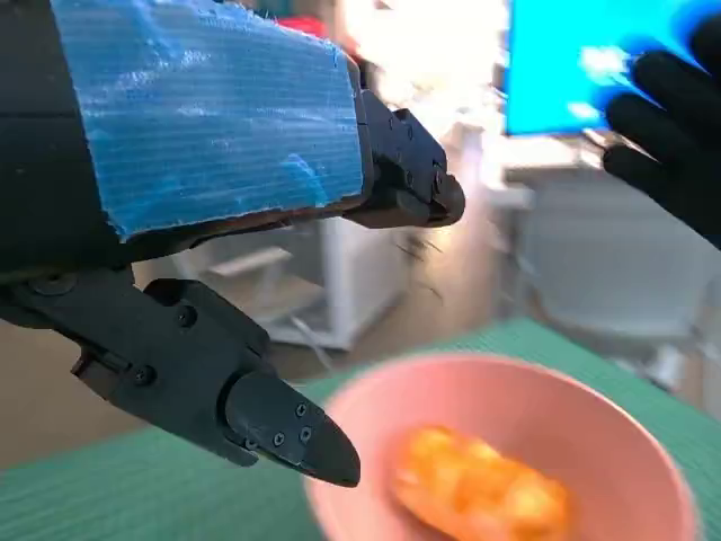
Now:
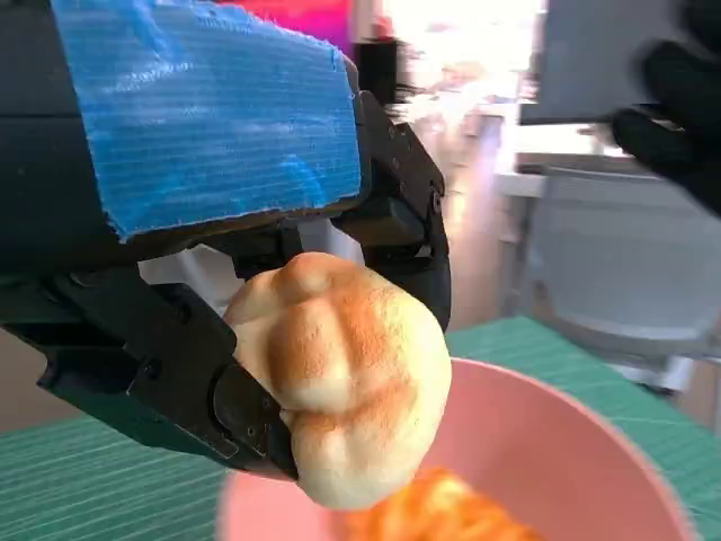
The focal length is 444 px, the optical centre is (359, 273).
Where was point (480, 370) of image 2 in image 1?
[504, 364]
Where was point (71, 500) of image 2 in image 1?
[149, 504]
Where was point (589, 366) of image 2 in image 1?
[591, 359]
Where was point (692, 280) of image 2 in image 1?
[674, 276]
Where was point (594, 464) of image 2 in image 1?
[609, 434]
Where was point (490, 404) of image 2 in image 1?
[515, 392]
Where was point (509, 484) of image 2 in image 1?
[537, 460]
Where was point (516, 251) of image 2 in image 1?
[507, 260]
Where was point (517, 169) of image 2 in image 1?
[504, 180]
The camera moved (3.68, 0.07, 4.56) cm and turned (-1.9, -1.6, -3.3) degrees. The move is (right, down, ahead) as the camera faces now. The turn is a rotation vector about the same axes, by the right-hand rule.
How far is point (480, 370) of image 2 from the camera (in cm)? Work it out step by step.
Match in image 1: (504, 364)
Lens distortion: small
With the camera's turn undone = (504, 364) rotated by (1.9, 1.6, 3.3) degrees = (512, 358)
Shift in x = 512 − 480 = 32 px
Pixels from centre = 512 − 359 = 153 px
Depth = (focal length × move right − pixels from centre × move ahead) / shift = (444 × 3.68 − 153 × 4.56) / 32 = (1633.92 − 697.68) / 32 = 936.24 / 32 = 29.3 cm
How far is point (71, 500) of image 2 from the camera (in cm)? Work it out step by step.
Match in image 1: (149, 504)
Lens distortion: small
With the camera's turn undone = (149, 504) rotated by (1.9, 1.6, 3.3) degrees = (155, 471)
Shift in x = 155 − 71 = 84 px
Pixels from centre = 155 − 359 = -204 px
Depth = (focal length × move right − pixels from centre × move ahead) / shift = (444 × 3.68 − (-204) × 4.56) / 84 = (1633.92 − (-930.24)) / 84 = 2564.16 / 84 = 30.5 cm
